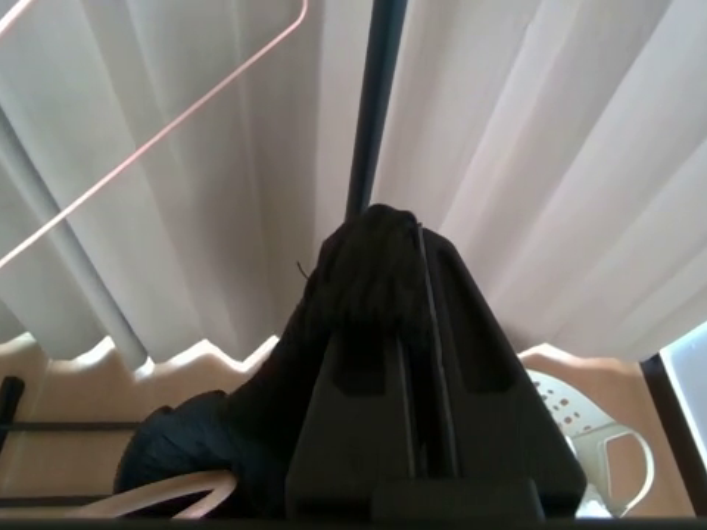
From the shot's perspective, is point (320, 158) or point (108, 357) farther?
point (108, 357)

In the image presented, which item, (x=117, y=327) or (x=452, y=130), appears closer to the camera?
(x=452, y=130)

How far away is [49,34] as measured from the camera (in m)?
0.553

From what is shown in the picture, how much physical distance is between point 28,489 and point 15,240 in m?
0.604

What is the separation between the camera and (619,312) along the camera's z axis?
1.159 m

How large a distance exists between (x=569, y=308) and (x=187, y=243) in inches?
34.46

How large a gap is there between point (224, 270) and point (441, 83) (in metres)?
0.559

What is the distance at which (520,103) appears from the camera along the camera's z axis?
2.087 feet

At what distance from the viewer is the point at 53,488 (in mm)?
1087

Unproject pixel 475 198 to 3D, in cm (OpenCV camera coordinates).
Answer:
(20.4, -11.2, 79.7)

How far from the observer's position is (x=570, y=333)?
1262 millimetres

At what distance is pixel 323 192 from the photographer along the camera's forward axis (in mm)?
765

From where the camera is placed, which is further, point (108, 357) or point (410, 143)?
point (108, 357)

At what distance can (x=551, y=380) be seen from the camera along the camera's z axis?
1.038 meters

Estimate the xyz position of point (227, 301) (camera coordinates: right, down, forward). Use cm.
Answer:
(-27.1, 7.8, 104.3)

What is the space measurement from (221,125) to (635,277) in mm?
898

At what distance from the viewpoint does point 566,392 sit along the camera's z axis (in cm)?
102.6

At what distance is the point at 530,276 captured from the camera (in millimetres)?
1003

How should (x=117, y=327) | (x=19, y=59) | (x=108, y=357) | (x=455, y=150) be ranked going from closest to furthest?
(x=19, y=59) → (x=455, y=150) → (x=117, y=327) → (x=108, y=357)

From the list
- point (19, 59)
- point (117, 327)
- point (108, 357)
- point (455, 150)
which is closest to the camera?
point (19, 59)

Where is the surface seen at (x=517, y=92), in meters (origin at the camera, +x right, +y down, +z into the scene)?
(0.215, -0.227, 0.619)

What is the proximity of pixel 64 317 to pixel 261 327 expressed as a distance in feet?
1.446

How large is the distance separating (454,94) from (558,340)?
2.983 ft
